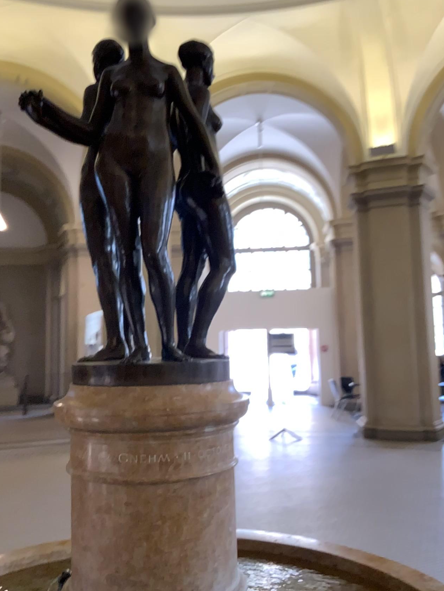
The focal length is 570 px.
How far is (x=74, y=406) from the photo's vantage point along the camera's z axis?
1397mm

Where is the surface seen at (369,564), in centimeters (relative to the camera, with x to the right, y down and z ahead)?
(53, 96, 204)

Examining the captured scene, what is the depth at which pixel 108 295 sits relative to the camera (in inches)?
61.4

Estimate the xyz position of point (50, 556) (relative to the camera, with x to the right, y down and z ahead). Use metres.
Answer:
(-0.67, 1.03, 2.23)

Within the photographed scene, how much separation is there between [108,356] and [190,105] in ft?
2.38

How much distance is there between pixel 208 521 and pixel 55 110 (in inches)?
45.2

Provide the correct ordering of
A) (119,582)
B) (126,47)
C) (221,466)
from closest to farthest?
(119,582)
(221,466)
(126,47)

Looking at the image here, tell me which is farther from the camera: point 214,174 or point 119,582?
point 214,174

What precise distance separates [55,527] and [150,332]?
201 centimetres

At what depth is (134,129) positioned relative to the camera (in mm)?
1447

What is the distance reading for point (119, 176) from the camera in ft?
4.74

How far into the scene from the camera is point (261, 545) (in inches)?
91.5

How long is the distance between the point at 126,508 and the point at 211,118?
1061 mm

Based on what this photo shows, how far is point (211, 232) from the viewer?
1635 mm

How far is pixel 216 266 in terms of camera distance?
1637mm

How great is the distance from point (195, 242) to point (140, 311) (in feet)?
1.16

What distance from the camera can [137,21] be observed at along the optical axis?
1.48m

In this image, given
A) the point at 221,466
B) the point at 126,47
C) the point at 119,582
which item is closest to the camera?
the point at 119,582

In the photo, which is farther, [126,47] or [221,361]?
[126,47]

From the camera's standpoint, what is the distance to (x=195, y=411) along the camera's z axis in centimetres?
137

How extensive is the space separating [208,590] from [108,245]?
2.97 ft

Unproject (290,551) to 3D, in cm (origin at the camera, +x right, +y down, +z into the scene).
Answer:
(27, 102, 228)
